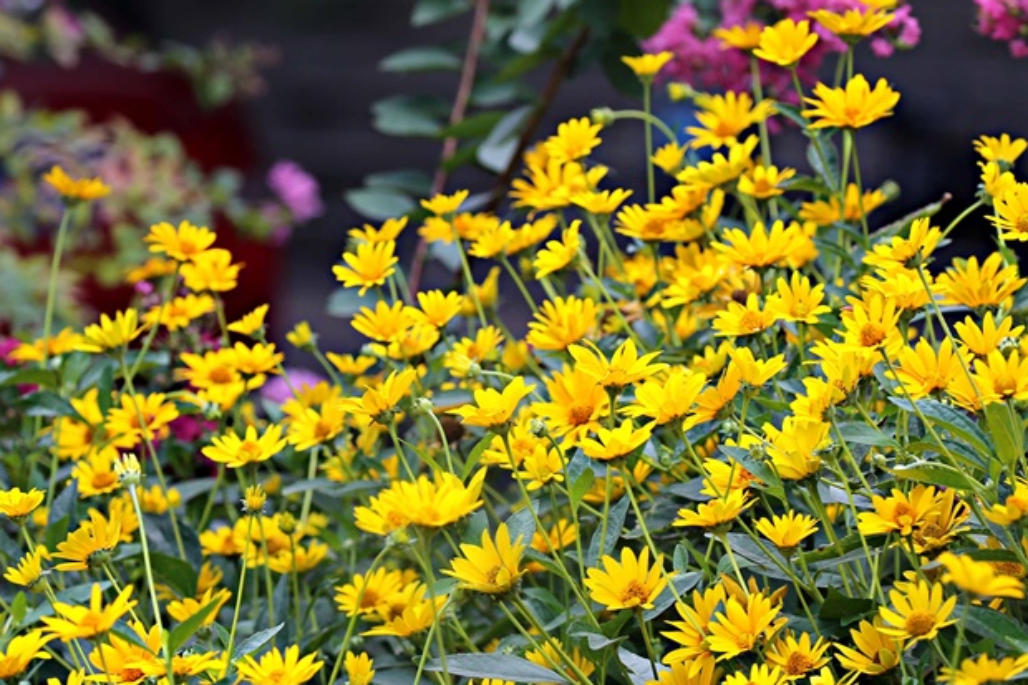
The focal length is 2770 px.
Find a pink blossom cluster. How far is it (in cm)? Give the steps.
Pixel: (765, 7)
Edge pixels: (644, 43), (907, 9)
Size in pixels = √((907 - 644)² + (43 - 9)²) = 265 px
True size ≈ 17.4 cm
Depth = focal length × true size / size in pixels = 2770 × 17.4 / 265 = 181.9 cm
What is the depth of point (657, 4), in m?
1.825
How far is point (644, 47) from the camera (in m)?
1.801
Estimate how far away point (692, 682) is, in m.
1.309
